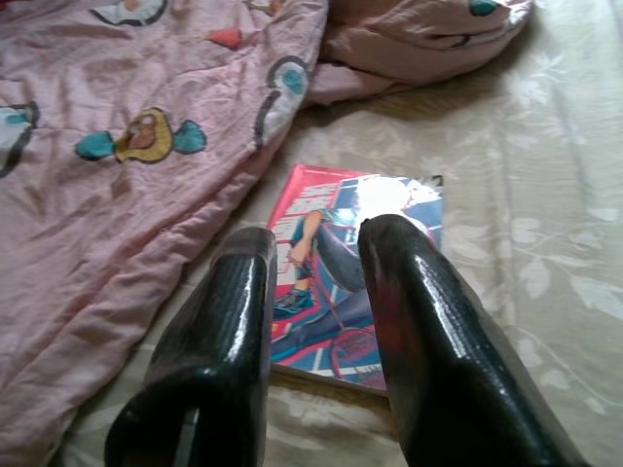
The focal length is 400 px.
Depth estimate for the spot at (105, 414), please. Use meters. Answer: Approx. 0.256m.
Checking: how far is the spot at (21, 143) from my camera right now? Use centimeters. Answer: Approx. 38.8cm.
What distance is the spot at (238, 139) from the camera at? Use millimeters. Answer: Approx. 360mm.
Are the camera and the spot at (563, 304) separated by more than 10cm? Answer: Yes.
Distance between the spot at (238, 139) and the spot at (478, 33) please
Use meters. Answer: Approx. 0.322m.
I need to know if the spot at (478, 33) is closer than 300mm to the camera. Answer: No.
